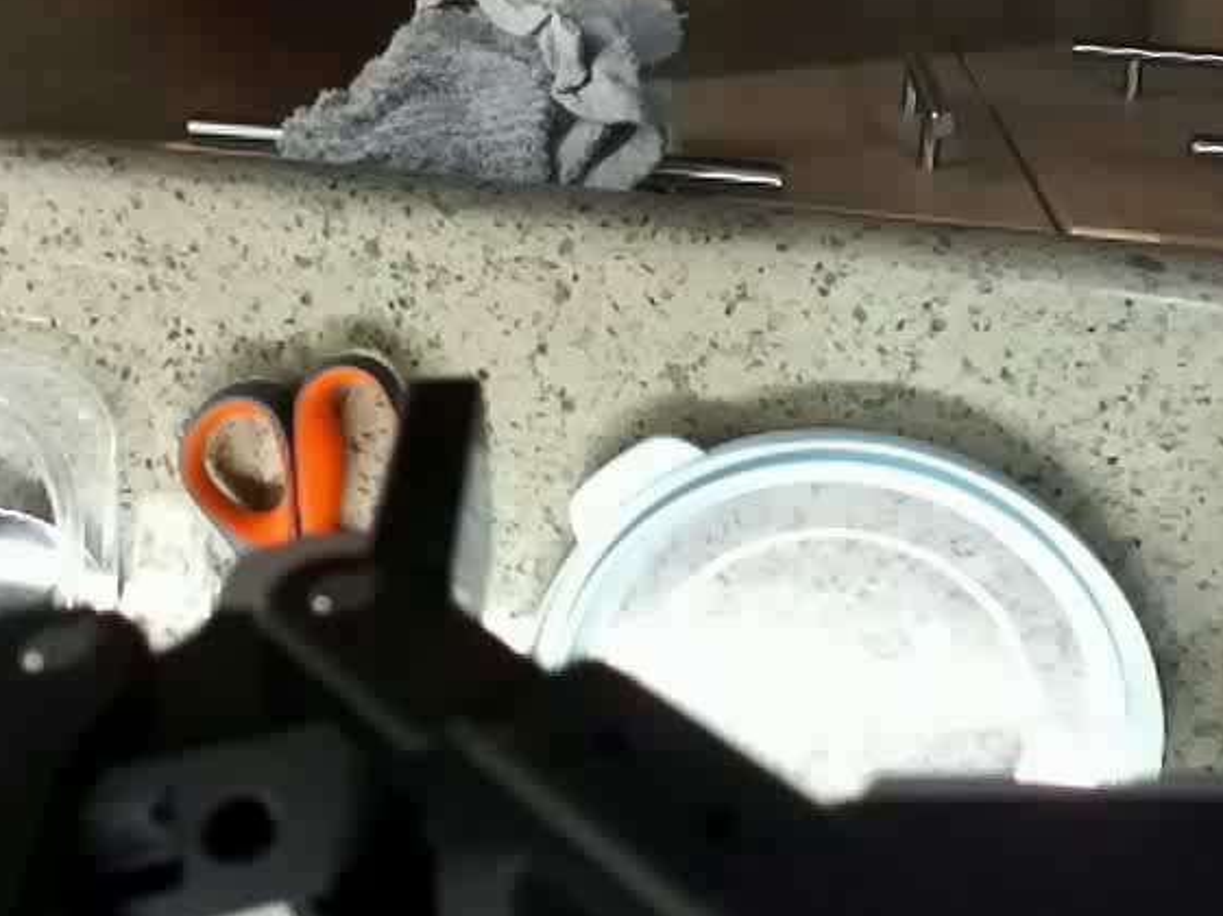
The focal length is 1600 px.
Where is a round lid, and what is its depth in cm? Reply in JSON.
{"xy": [846, 598], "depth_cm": 47.5}
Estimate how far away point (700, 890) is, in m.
0.080
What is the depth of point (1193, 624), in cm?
47.0
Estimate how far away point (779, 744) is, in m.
0.493
